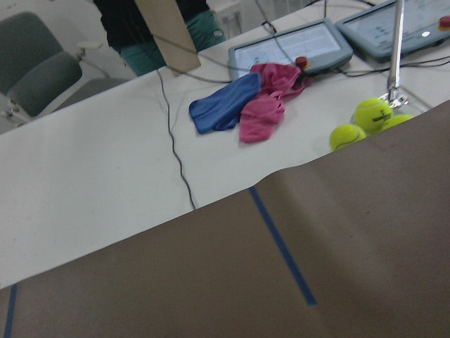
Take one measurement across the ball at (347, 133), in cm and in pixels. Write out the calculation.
Actual span ≈ 5.6 cm
Edge pixels: (330, 141), (360, 128)
Span in pixels = √((360 - 330)² + (141 - 128)²) = 33 px
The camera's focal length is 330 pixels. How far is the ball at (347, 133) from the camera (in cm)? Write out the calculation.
Depth = focal length · actual span / span in pixels = 330 · 5.6 / 33 = 56.0 cm
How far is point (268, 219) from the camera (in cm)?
44.1
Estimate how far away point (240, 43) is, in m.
1.008
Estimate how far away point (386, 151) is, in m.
0.466
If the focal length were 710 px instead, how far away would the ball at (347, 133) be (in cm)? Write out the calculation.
Depth = focal length · actual span / span in pixels = 710 · 5.6 / 33 = 120.5 cm
